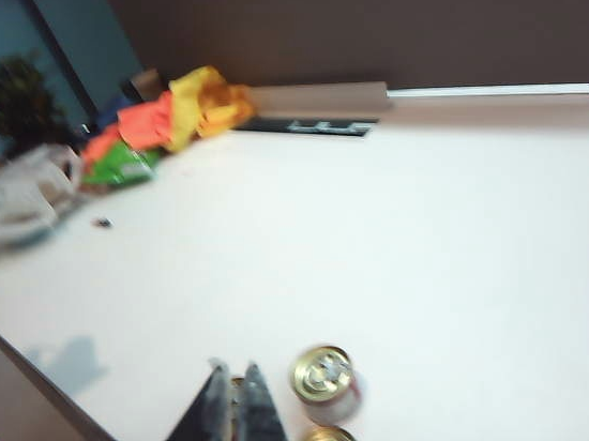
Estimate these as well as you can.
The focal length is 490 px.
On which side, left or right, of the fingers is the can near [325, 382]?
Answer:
right
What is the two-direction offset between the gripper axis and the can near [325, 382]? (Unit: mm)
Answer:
right 38, down 271
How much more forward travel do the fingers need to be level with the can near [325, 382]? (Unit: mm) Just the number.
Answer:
197
